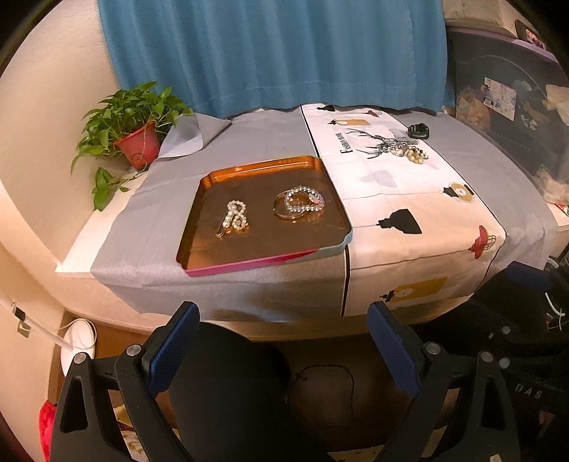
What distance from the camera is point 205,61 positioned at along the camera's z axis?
544 millimetres

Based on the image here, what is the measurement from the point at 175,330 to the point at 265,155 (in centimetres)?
47.4

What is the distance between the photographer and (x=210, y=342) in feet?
0.792

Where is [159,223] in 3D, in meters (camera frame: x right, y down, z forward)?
(-0.243, -0.036, 0.384)

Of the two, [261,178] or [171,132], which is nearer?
[261,178]

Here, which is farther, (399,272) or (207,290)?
(207,290)

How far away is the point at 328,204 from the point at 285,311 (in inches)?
7.76

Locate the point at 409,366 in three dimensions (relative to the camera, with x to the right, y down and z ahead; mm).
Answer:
(46, 46, 60)

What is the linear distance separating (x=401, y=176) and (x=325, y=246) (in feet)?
0.766

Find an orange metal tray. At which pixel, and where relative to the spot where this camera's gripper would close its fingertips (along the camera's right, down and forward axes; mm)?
[213,177], offset (-149, -173, 314)

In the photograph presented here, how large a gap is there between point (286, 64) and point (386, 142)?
0.433 meters

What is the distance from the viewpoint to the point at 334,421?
48.7 centimetres

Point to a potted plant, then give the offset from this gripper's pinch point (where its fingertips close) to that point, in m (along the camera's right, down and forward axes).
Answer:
(137, 136), offset (-0.441, -0.352, 0.370)

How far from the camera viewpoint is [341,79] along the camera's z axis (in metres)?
0.567

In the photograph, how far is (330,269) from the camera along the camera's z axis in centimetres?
28.1

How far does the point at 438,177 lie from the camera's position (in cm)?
35.5

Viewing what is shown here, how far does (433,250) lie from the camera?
0.260 metres

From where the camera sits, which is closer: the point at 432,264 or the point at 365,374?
the point at 432,264

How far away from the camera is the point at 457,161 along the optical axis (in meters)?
0.390

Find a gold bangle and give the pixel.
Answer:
(301, 200)
